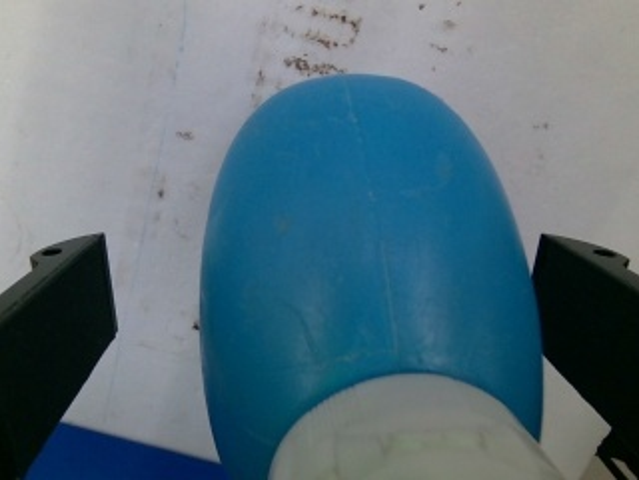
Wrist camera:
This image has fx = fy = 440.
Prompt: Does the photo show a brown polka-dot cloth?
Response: No

